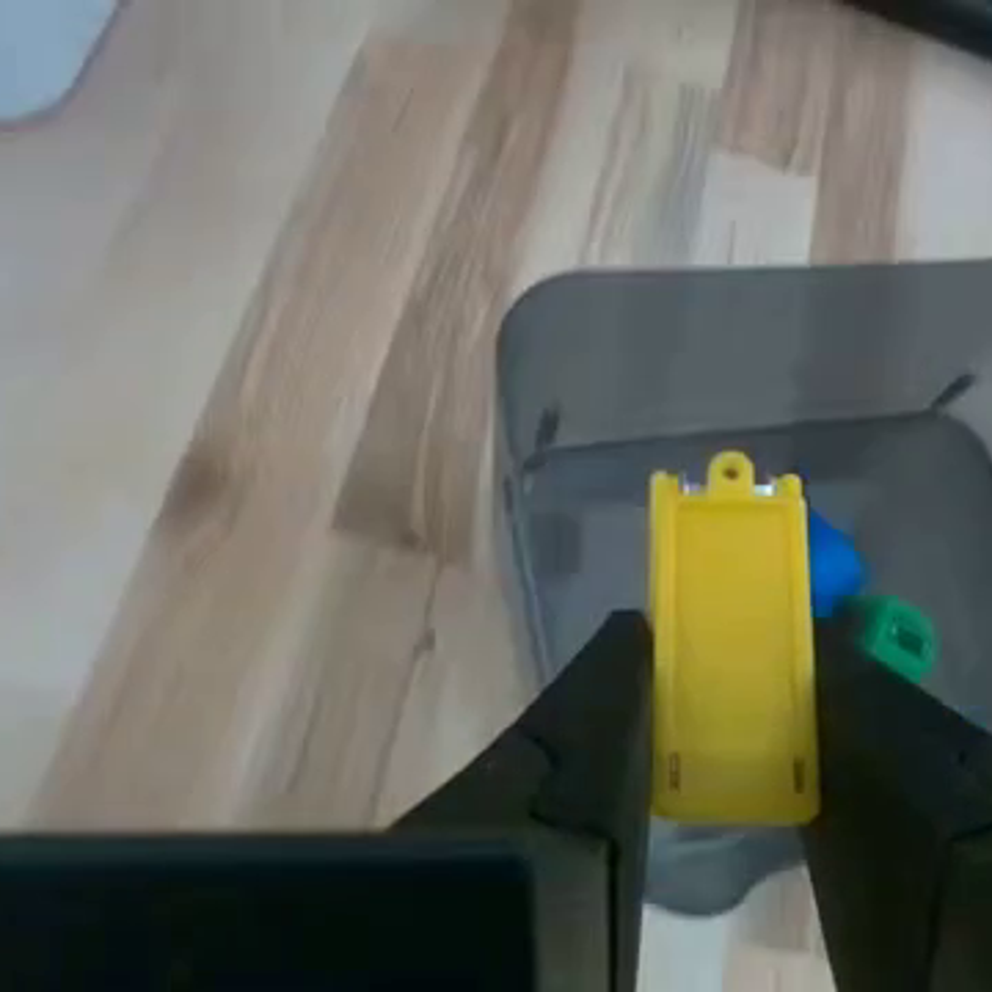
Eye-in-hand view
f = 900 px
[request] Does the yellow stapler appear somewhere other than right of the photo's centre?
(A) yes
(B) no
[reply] B
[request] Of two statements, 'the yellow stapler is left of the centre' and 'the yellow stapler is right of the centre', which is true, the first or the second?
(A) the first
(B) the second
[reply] B
